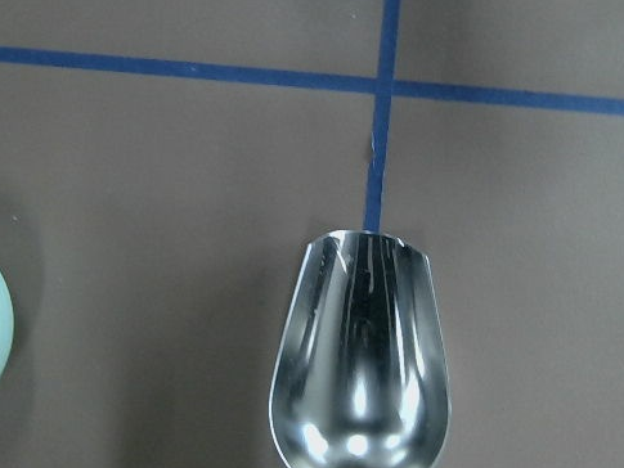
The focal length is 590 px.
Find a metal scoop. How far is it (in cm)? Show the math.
Pixel: (358, 399)
Edges: (272, 379), (449, 408)
Size in pixels = √((449 - 272)² + (408 - 379)²) = 179 px
Actual size ≈ 9.9 cm
Depth = focal length × actual size / size in pixels = 590 × 9.9 / 179 = 32.6 cm
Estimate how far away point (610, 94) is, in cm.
36.0
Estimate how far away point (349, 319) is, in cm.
33.8
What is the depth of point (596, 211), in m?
0.357
